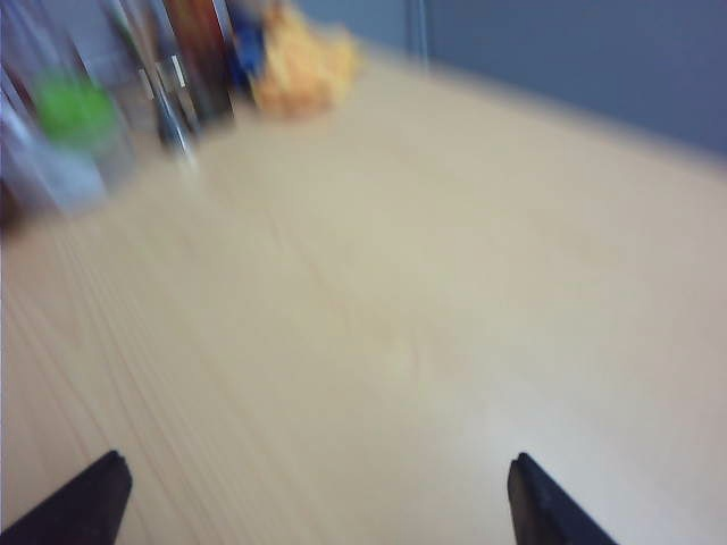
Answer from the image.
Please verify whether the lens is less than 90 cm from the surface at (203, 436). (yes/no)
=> yes
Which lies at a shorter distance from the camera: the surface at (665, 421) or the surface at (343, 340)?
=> the surface at (665, 421)
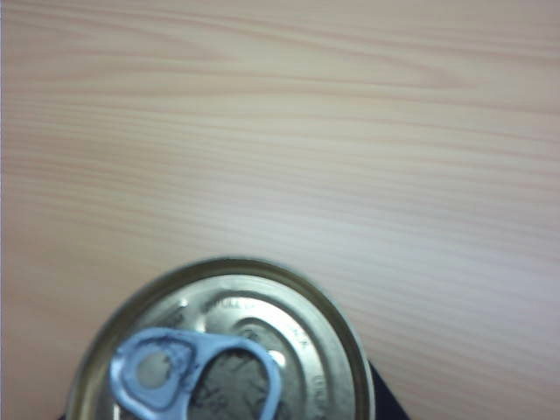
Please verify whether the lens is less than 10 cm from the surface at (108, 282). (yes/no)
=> no
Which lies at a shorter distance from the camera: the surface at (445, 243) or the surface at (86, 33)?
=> the surface at (445, 243)
